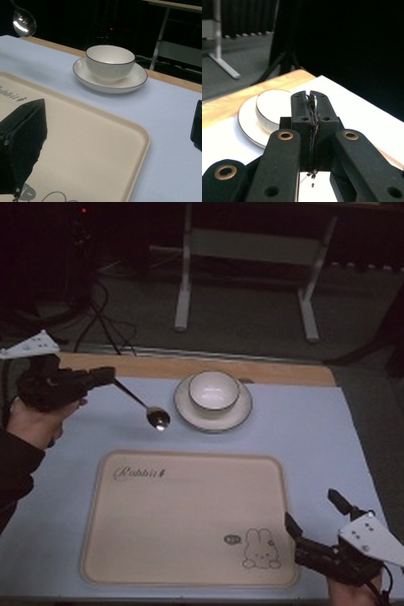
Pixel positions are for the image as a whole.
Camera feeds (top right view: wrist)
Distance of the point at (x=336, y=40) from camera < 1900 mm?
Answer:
yes
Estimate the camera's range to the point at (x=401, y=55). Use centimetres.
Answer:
103.9 cm
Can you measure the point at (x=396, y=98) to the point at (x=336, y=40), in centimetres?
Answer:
55.0 cm
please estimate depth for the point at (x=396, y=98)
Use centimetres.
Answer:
110.4 cm
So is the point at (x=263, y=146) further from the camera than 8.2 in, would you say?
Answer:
yes
